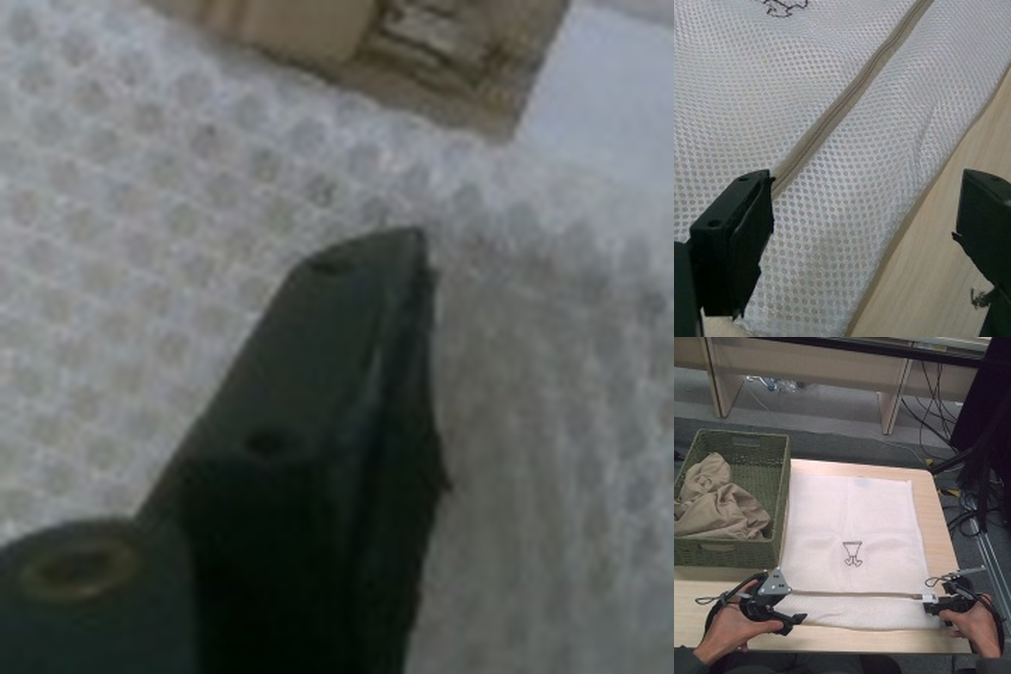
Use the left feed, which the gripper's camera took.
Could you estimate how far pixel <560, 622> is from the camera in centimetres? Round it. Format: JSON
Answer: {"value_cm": 10}
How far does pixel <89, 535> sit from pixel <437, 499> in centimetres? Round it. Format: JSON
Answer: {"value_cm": 3}
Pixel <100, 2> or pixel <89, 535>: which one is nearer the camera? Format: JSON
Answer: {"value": "pixel <89, 535>"}
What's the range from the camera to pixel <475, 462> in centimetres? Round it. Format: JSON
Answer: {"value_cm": 10}
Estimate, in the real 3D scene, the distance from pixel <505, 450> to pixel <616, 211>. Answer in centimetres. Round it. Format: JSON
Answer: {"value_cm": 2}
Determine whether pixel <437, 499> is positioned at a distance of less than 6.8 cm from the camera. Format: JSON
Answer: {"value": false}
